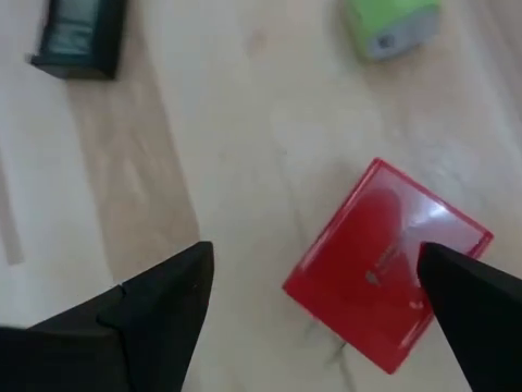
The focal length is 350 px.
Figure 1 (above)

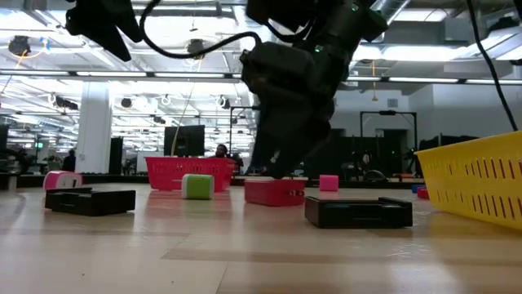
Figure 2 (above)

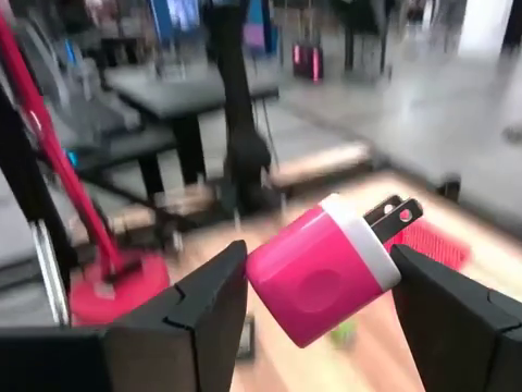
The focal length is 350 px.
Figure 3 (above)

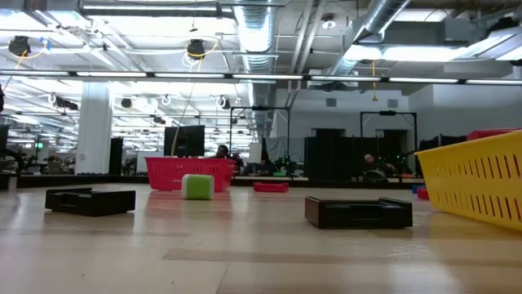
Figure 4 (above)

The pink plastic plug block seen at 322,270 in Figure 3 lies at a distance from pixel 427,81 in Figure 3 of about 567.4 cm.
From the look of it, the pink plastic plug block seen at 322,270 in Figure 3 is 9.0 cm from the camera.
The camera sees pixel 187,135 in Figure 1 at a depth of 13.6 cm.
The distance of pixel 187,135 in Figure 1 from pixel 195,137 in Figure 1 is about 0.3 cm.
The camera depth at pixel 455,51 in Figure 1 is 11.4 cm.
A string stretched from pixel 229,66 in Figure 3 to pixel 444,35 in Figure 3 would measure 649.8 cm.
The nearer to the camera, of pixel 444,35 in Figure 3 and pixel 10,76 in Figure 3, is pixel 10,76 in Figure 3.
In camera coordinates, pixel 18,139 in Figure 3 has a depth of 50.6 cm.
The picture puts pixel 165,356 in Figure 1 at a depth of 7.6 cm.
